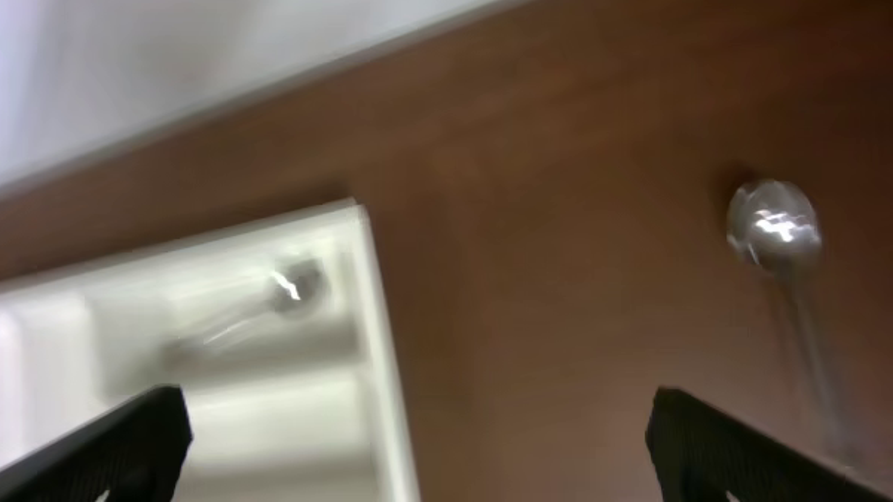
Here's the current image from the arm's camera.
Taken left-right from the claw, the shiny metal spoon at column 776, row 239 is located 244 millimetres to the right.
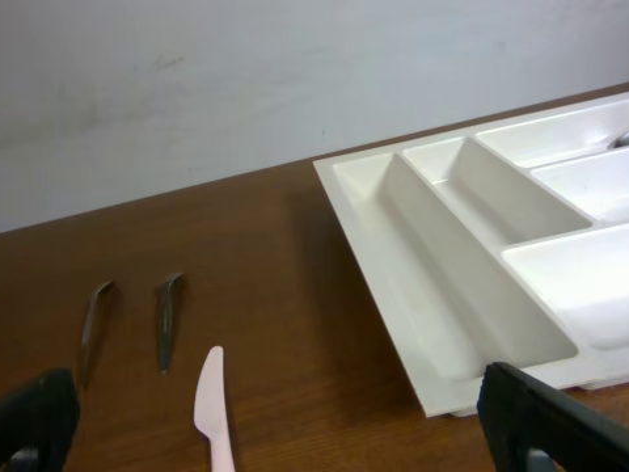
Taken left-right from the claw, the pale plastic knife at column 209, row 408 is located 50 millimetres to the left.
